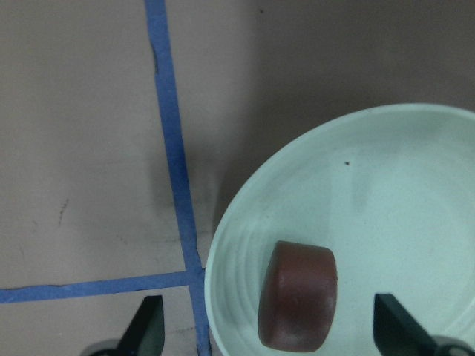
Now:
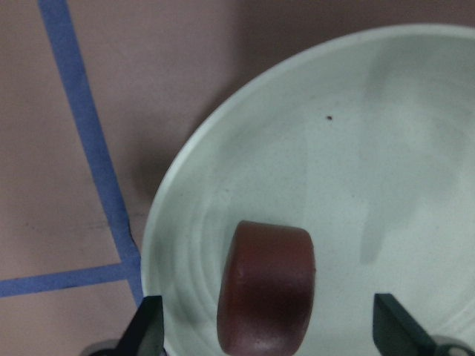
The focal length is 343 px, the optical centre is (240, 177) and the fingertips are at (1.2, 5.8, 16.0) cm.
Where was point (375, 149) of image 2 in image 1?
[381, 187]
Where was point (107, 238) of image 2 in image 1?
[178, 250]
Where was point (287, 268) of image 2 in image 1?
[314, 280]
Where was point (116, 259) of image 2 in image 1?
[182, 267]
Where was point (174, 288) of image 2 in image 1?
[224, 295]
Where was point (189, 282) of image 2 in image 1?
[235, 290]
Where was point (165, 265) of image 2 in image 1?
[221, 273]
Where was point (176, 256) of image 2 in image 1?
[227, 268]
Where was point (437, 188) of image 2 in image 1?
[430, 218]
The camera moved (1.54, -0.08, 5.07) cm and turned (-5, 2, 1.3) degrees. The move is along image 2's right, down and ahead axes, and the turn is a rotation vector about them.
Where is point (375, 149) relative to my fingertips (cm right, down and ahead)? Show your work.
Same point in image 1: (381, 187)
Lens distortion: small
With the camera's turn undone = (381, 187) rotated by (5, -2, -1.3) degrees = (367, 154)
Disparity in x = 367 − 375 = -8 px, too small to triangulate
Depth ≈ 14.8 cm
Right of the camera = (x − centre x) × depth ÷ focal length = (375 − 240) × 14.8 ÷ 343 = 5.8 cm
Down from the camera = (y − centre y) × depth ÷ focal length = (149 − 177) × 14.8 ÷ 343 = -1.2 cm
Offset = (right, down, depth) − fingertips = (5.8, -1.2, 14.8) − (1.2, 5.8, 16.0) = (4.6, -7.0, -1.2) cm
If I closed now, would that point be between the fingertips? no
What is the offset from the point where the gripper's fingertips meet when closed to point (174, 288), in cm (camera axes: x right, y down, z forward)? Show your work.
Same point in image 1: (224, 295)
Lens distortion: small
With the camera's turn undone = (224, 295) rotated by (5, -2, -1.3) degrees = (215, 263)
Disparity in x = 215 − 174 = 41 px
Pixels from centre = 215 − 240 = -25 px
Depth = (focal length × move right − pixels from centre × move ahead) ÷ disparity = (343 × 1.54 − (-25) × 5.07) ÷ 41 = (528.22 − (-126.75)) ÷ 41 = 654.97 ÷ 41 = 16.0 cm
Right of the camera = (x − centre x) × depth ÷ focal length = (174 − 240) × 16.0 ÷ 343 = -3.1 cm
Down from the camera = (y − centre y) × depth ÷ focal length = (288 − 177) × 16.0 ÷ 343 = 5.2 cm
Offset = (right, down, depth) − fingertips = (-3.1, 5.2, 16.0) − (1.2, 5.8, 16.0) = (-4.3, -0.6, 0.0) cm
If I closed now, would that point be between the fingertips? maybe
